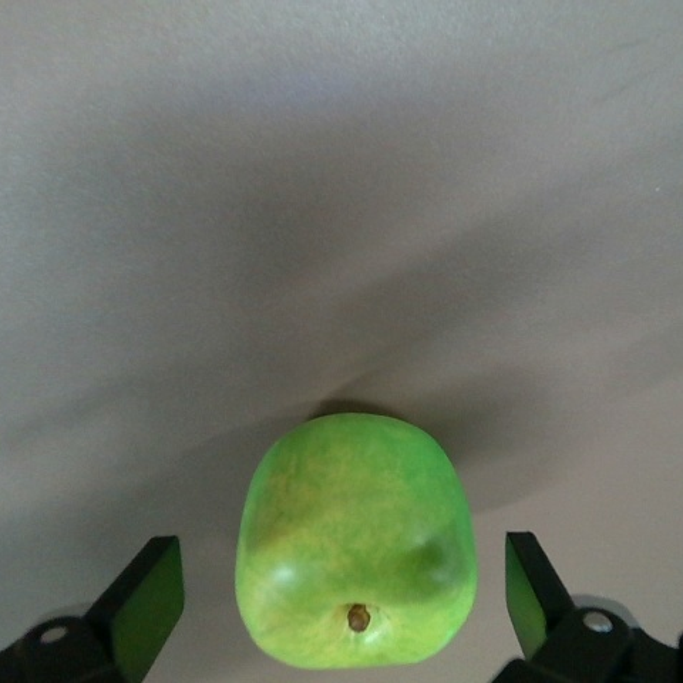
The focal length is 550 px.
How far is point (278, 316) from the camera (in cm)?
18.5
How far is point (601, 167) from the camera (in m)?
0.17
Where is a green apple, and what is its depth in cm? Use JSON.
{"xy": [356, 565], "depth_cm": 15.2}
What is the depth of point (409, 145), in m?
0.16
